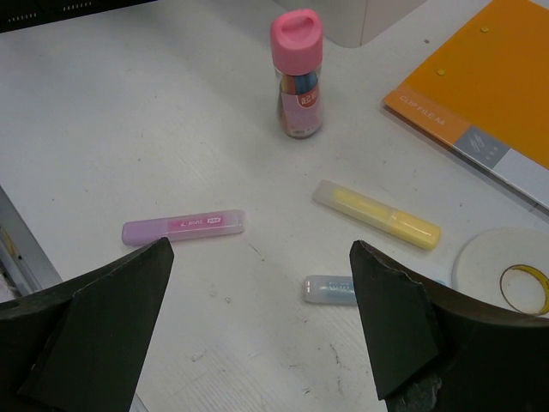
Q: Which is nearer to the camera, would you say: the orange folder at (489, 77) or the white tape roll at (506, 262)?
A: The white tape roll
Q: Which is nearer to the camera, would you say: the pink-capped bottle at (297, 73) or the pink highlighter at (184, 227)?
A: The pink-capped bottle
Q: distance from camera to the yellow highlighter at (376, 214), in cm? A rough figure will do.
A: Approximately 31 centimeters
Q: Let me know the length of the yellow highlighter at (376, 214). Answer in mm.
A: Approximately 121 millimeters
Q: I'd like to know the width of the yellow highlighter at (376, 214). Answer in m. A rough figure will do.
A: Approximately 0.02 meters
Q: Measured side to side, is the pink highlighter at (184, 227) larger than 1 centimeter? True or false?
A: True
